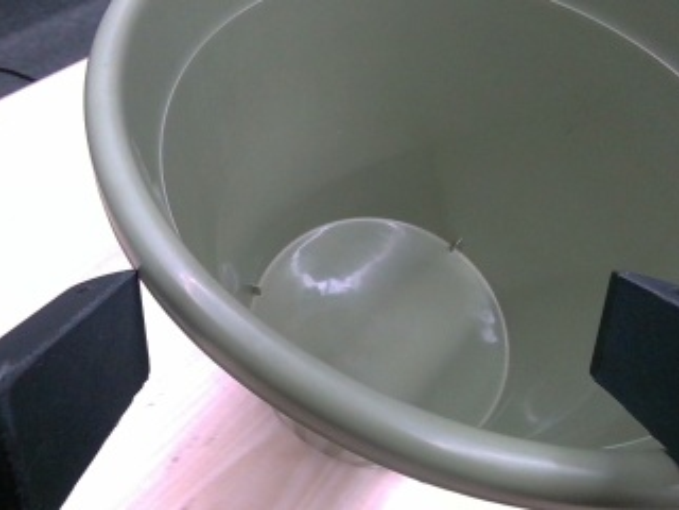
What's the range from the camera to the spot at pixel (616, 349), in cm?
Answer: 8.2 cm
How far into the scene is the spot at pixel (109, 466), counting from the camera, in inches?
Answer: 9.5 in
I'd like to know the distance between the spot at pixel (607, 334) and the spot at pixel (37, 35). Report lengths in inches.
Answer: 72.6 in
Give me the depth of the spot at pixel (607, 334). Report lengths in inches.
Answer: 3.3 in
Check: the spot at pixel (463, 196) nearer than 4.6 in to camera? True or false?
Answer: False
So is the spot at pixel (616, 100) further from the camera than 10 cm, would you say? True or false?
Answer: True
